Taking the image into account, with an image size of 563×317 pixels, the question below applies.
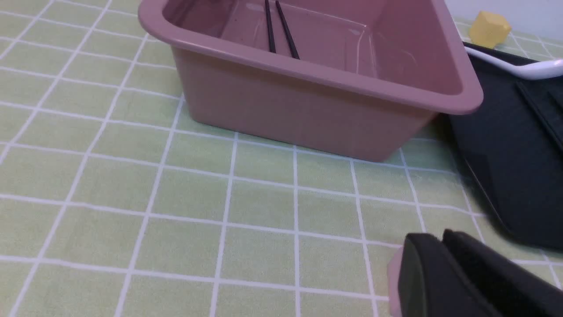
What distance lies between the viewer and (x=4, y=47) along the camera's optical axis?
321 mm

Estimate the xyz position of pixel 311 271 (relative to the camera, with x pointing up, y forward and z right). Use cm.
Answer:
(-6.6, 24.3, 1.7)

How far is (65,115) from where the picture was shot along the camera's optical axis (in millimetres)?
285

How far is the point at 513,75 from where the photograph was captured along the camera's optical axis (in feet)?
1.60

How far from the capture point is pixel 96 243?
0.738 ft

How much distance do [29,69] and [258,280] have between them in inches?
9.61

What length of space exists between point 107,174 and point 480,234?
0.875ft

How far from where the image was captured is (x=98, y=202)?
243mm

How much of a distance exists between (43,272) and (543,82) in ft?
1.80

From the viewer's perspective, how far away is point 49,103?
289 millimetres

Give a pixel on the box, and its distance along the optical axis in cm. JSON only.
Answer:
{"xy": [308, 97], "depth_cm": 26.2}

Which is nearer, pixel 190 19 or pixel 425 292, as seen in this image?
pixel 425 292

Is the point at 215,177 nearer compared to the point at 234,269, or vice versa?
the point at 234,269

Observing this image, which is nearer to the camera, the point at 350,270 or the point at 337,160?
the point at 350,270

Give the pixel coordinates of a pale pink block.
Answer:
(393, 281)

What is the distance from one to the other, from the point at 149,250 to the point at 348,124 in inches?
6.09

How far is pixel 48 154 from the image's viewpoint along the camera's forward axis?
0.26 metres

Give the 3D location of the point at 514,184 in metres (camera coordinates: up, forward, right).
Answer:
(-0.018, 0.341, 0.197)

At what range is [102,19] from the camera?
37.9cm
